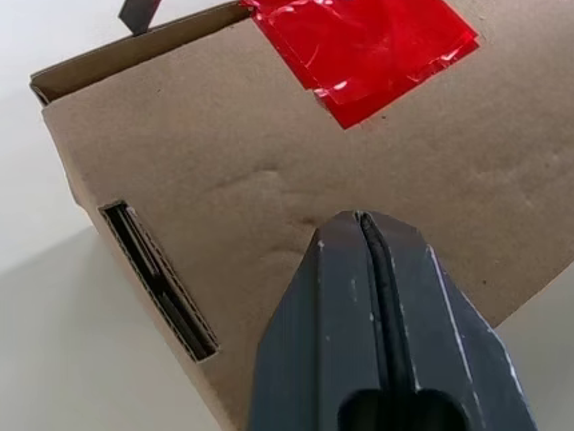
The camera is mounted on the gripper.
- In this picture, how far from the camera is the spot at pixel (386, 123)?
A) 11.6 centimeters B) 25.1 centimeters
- A)
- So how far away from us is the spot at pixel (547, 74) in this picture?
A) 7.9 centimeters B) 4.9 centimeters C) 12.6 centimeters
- C)
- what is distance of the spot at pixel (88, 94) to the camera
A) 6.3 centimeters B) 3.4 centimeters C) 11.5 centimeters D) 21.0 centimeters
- C)
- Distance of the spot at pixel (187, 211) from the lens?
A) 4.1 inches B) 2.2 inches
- A)
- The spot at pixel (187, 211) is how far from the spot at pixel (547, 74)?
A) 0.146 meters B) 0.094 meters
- B)
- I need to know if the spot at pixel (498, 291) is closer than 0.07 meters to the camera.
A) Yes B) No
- B)
